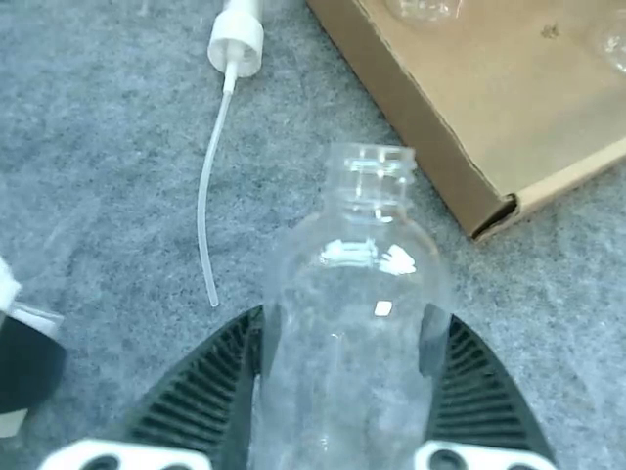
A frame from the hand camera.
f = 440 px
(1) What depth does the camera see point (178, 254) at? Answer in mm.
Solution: 176 mm
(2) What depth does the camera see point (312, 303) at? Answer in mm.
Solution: 107 mm
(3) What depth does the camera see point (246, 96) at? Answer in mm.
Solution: 200 mm
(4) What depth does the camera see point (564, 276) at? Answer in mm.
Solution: 174 mm
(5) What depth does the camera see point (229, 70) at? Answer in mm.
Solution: 190 mm
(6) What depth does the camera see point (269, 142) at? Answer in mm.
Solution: 192 mm
